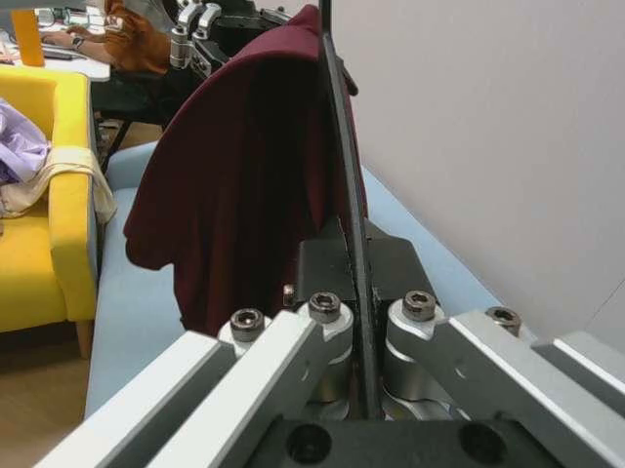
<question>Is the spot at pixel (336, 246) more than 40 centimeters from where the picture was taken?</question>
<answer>no</answer>
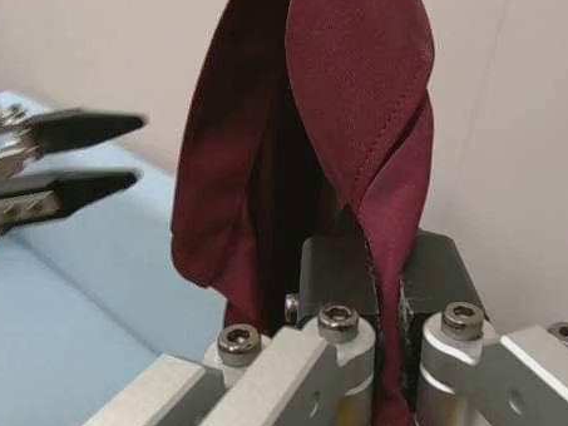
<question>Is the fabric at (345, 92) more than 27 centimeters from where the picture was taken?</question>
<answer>no</answer>
